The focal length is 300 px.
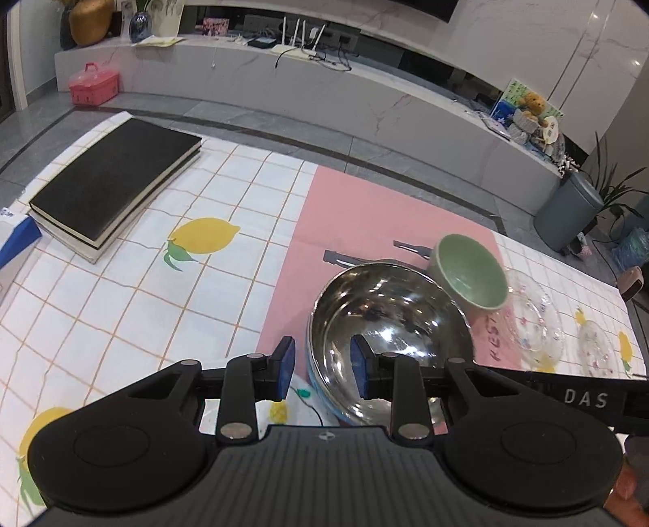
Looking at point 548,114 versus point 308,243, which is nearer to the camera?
point 308,243

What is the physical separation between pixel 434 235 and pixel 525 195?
4.472 feet

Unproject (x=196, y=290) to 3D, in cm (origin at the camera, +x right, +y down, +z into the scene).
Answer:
(-11.5, 1.7, 25.4)

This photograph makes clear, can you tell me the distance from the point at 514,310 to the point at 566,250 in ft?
4.837

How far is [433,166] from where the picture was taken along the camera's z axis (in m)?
1.349

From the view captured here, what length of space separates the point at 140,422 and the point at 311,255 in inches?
10.29

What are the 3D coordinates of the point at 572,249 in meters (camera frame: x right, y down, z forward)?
(1.406, -0.125, 1.293)

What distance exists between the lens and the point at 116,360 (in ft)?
0.641

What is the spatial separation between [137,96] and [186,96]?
32.0 centimetres

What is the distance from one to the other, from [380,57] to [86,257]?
1.550 m

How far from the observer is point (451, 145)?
4.083 feet

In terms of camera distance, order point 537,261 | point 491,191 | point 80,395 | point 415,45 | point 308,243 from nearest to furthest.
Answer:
point 80,395
point 308,243
point 537,261
point 415,45
point 491,191

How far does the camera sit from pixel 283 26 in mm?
1079

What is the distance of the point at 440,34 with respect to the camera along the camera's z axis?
102.6 cm

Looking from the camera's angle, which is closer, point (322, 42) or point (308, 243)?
point (308, 243)

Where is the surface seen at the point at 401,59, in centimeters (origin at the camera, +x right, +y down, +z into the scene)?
(38.4, -106.7, 122.0)

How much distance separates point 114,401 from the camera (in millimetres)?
60

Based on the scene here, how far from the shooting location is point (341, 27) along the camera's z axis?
109.8 centimetres

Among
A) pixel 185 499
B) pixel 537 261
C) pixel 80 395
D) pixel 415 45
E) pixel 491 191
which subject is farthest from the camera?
pixel 491 191

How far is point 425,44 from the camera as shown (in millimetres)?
1091

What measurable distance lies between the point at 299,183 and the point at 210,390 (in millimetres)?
326

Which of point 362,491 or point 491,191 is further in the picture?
point 491,191

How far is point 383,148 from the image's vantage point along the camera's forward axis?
132.3 cm
